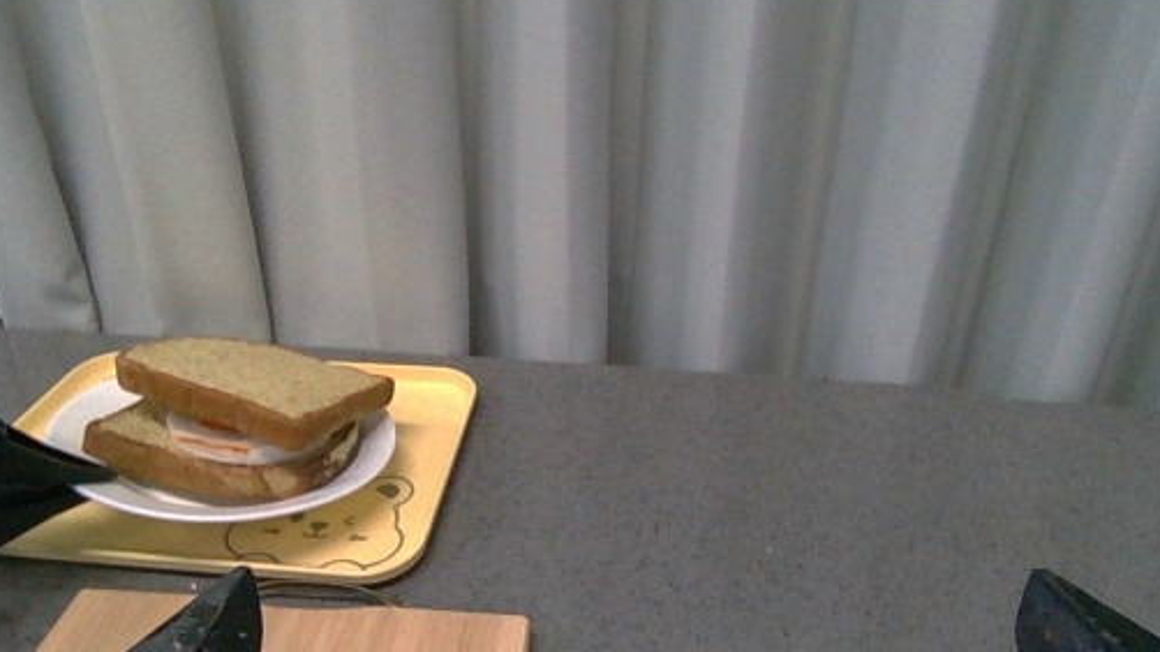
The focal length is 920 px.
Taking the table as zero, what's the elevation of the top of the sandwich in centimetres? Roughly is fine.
9
